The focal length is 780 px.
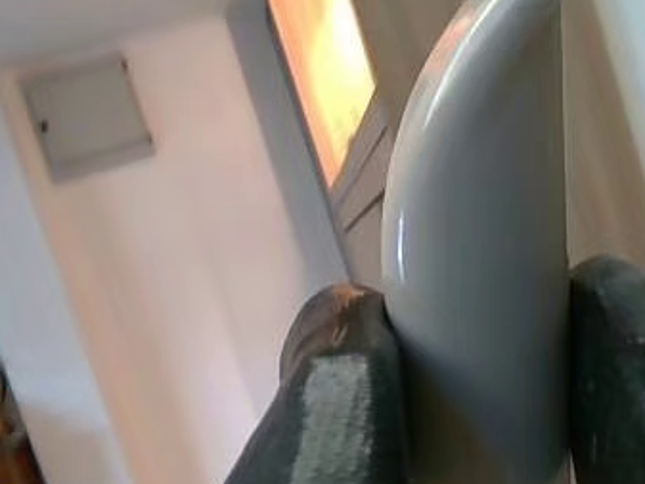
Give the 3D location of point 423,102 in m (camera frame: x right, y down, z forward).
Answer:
(0.010, -0.013, 0.076)

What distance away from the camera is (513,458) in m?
0.084

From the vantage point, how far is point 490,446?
84 mm

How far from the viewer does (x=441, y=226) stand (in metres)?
0.078

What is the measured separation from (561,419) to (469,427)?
1.1 cm

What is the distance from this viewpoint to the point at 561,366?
84 millimetres

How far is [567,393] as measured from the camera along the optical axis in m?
0.084

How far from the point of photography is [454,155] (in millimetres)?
75

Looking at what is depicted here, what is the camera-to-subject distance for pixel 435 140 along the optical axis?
0.076 metres

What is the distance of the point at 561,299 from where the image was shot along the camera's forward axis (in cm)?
8.2

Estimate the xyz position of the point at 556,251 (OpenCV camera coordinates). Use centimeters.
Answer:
(2.5, 0.1, 8.2)

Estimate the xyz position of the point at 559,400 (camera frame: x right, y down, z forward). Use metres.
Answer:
(0.027, 0.018, 0.084)

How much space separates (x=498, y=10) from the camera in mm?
72
